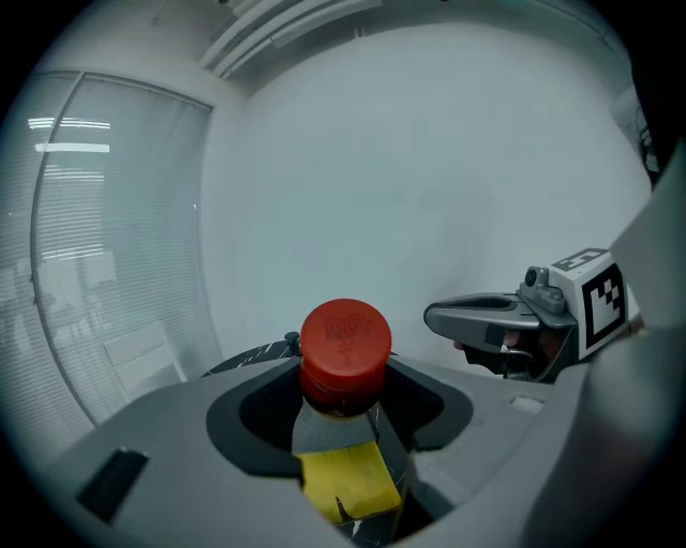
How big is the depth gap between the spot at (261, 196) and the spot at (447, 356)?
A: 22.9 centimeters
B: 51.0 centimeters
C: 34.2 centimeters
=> A
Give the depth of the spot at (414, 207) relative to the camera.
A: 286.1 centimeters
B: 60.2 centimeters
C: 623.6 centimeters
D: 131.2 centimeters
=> B
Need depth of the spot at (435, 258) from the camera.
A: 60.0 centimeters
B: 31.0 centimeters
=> A
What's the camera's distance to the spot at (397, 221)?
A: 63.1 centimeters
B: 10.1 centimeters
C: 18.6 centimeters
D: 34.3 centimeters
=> A
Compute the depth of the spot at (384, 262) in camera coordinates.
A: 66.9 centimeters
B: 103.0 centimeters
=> A
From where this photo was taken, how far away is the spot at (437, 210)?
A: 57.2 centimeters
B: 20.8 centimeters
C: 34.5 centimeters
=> A
